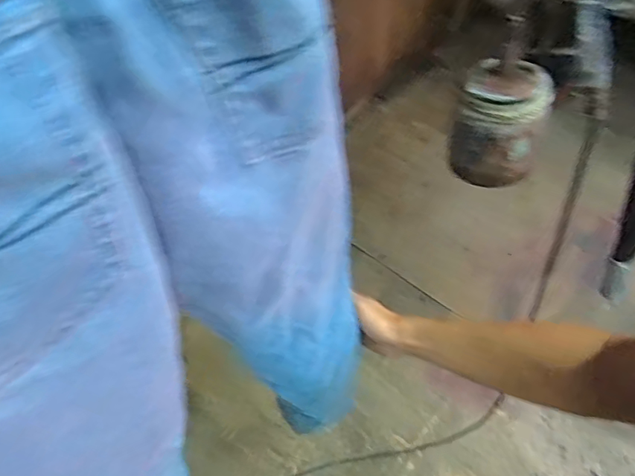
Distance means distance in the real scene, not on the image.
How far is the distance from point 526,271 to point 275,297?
1.70m

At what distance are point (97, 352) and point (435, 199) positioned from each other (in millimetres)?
1947

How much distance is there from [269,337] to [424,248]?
162.2 cm

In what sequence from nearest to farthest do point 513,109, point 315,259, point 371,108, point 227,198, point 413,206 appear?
point 227,198
point 315,259
point 513,109
point 413,206
point 371,108

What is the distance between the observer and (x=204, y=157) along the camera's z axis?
0.764ft

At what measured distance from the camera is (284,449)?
4.860 ft

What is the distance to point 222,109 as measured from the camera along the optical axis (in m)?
0.22

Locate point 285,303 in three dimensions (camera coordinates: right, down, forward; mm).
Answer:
(-25, 51, 374)

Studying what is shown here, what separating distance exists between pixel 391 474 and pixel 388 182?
1195 mm

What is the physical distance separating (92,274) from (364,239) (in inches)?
71.06

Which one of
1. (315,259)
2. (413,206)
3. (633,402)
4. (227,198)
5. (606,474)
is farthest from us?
(413,206)

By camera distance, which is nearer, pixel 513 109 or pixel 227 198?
pixel 227 198

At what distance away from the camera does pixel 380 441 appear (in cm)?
146.5

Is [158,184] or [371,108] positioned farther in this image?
[371,108]

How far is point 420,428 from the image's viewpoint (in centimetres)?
147.5

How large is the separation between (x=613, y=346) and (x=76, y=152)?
47.8cm

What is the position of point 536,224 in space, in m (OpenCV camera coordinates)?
(0.846, -0.050, 1.867)

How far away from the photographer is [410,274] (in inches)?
75.24

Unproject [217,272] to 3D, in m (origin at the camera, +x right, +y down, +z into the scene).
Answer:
(-0.063, 0.022, 0.304)

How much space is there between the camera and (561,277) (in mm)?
1781

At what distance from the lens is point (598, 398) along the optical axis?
0.46 metres

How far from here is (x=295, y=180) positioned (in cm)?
28.1
